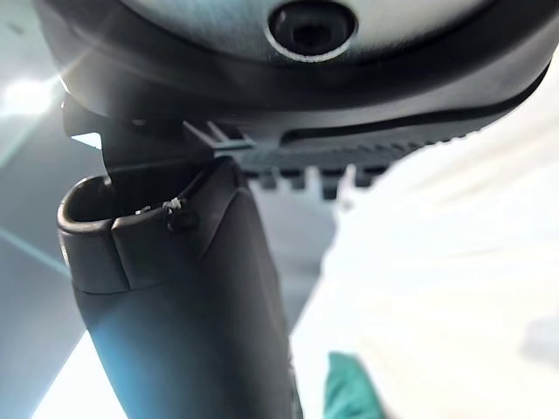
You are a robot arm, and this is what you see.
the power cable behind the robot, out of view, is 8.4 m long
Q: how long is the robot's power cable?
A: 8.4 m long
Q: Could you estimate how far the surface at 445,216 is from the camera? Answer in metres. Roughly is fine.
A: 0.30
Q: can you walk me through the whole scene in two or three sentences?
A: a dark gripper fills the top and left of the view, seen very close up. behind it is a bright, washed-out white surface with a blurry teal thing near the bottom. the left side is greyish blue with a bright glare.
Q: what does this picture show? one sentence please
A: it's a close-up of a black gripper in front of a bright white surface, with a small blurry teal item near the bottom edge.
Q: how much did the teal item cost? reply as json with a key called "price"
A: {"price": "can't tell from the photo"}
